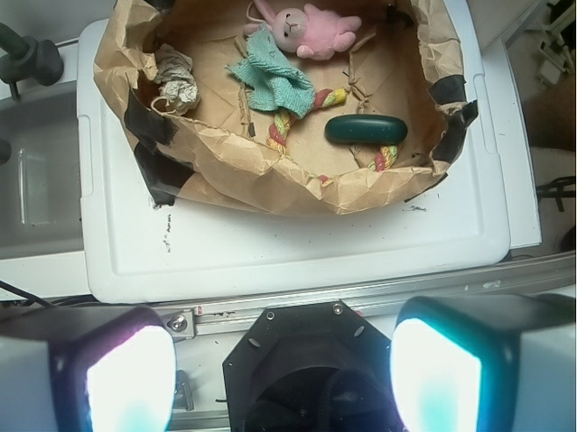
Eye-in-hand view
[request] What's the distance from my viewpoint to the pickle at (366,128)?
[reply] about 28.0 centimetres
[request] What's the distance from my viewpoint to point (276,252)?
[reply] about 30.1 centimetres
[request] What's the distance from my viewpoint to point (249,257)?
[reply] about 29.9 centimetres
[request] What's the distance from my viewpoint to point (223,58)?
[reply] about 30.8 centimetres
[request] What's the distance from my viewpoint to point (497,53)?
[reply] about 31.7 centimetres
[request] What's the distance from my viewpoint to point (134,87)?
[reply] about 18.6 centimetres
